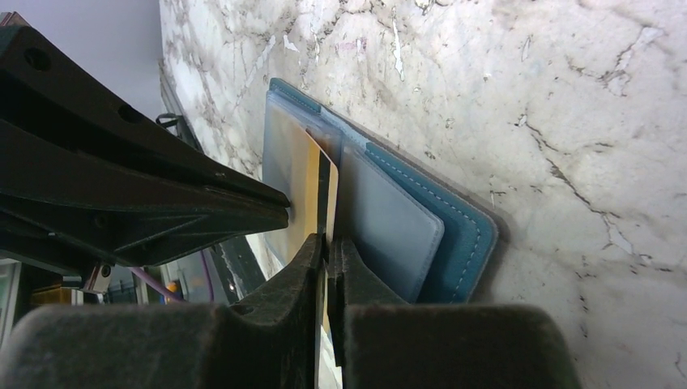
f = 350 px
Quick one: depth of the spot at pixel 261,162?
~244 mm
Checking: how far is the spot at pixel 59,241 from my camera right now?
~157 mm
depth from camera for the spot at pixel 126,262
~165 mm
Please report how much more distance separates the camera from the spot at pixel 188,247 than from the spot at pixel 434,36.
~77 mm
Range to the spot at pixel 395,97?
~119 mm
